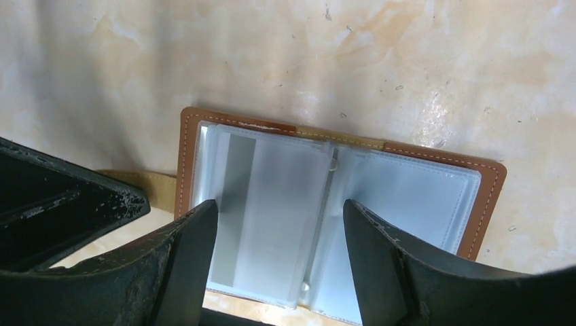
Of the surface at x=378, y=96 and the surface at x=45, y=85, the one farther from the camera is the surface at x=45, y=85.
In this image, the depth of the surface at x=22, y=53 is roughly 15.8 cm.
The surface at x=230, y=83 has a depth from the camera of 14.7 cm.
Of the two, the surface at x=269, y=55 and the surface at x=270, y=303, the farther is the surface at x=270, y=303.
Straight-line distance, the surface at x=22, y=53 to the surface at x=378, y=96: 19.1 cm.
